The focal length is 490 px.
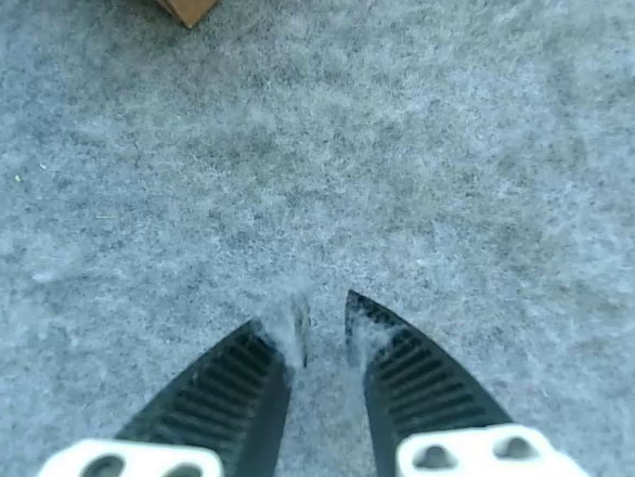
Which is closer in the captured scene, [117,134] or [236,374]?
[236,374]

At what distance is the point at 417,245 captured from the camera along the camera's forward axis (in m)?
0.133

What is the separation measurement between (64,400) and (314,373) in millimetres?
71

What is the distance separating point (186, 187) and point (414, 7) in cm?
8.2

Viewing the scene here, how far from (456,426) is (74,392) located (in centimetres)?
10.7

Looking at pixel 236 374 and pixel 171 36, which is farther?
pixel 171 36

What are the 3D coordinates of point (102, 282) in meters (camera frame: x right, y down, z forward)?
(-0.061, 0.013, 0.142)

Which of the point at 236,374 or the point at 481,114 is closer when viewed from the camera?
the point at 236,374

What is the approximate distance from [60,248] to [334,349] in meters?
0.084

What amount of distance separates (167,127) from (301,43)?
4.6 cm

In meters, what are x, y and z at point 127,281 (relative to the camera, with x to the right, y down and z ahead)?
(-0.054, 0.012, 0.141)

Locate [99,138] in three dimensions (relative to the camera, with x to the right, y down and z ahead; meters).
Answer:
(-0.064, -0.030, 0.146)

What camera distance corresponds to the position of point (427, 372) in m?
0.102

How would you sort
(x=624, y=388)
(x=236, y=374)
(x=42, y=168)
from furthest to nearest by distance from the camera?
(x=42, y=168), (x=624, y=388), (x=236, y=374)

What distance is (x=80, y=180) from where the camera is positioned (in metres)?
0.145

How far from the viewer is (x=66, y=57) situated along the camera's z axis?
0.488 feet

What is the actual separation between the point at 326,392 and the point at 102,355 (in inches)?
2.52

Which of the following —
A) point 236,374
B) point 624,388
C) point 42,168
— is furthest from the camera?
point 42,168

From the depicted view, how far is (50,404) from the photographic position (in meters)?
0.140

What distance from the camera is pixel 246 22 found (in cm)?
14.3

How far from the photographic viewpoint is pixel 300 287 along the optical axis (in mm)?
136

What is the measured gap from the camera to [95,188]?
0.474 ft

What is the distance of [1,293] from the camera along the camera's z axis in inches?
5.70
